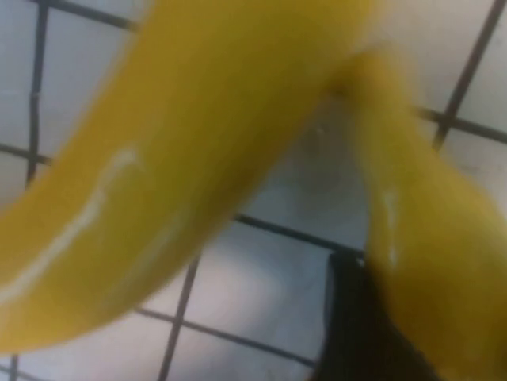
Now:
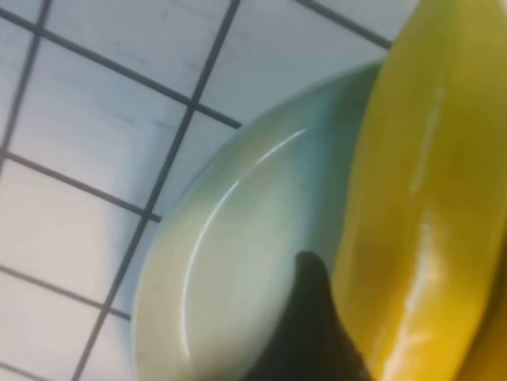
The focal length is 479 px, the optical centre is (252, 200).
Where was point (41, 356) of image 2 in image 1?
out of view
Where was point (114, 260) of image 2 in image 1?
out of view
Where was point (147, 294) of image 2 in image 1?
out of view
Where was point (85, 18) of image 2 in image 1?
out of view
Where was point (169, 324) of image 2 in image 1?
out of view
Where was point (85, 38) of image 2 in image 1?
out of view
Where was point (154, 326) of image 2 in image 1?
out of view
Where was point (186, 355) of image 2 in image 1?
out of view
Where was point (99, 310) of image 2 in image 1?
out of view
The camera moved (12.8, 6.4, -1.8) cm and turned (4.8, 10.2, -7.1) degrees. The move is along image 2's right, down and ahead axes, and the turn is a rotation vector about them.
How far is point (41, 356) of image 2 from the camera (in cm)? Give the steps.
In image 1: out of view, so can't triangulate
Depth by eye ≈ 20.1 cm
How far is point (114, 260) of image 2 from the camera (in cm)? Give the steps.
In image 1: out of view, so can't triangulate
Depth by eye ≈ 18.9 cm
